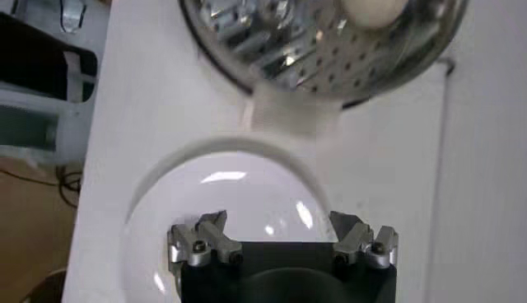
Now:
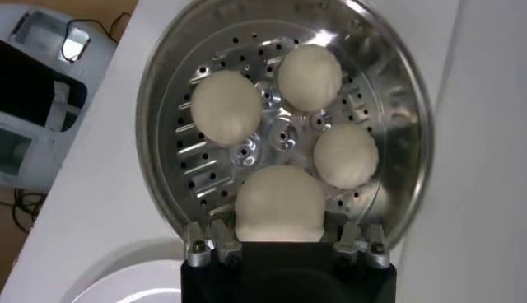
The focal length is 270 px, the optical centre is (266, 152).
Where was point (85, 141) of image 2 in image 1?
[112, 60]
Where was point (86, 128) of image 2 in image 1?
[110, 48]
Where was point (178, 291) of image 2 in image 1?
[233, 186]
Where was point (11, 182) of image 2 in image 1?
[51, 158]
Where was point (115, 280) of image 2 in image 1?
[173, 181]
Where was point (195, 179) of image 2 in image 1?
[231, 39]
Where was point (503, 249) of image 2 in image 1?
out of view
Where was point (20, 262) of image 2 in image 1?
[85, 179]
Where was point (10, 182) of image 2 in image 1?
[50, 158]
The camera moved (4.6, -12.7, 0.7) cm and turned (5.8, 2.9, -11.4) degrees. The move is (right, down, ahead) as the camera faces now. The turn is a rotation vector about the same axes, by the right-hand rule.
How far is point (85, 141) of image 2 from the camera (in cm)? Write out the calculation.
Same point in image 1: (112, 60)
Lens distortion: small
With the camera's turn undone = (112, 60) rotated by (-5.8, -2.9, 11.4) degrees = (118, 58)
Shift in y = 58 - 141 = -83 px
Pixels from centre = 58 - 152 = -94 px
Depth = (focal length * move down - pixels from centre * move ahead) / shift = (270 * (-12.7) - (-94) * 0.7) / (-83) = (-3429 - (-65.8)) / (-83) = -3363.2 / (-83) = 40.5 cm
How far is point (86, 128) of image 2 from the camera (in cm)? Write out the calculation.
Same point in image 1: (110, 48)
Lens distortion: small
With the camera's turn undone = (110, 48) rotated by (-5.8, -2.9, 11.4) degrees = (119, 46)
Shift in y = 46 - 128 = -82 px
Pixels from centre = 46 - 152 = -106 px
Depth = (focal length * move down - pixels from centre * move ahead) / shift = (270 * (-12.7) - (-106) * 0.7) / (-82) = (-3429 - (-74.2)) / (-82) = -3354.8 / (-82) = 40.9 cm
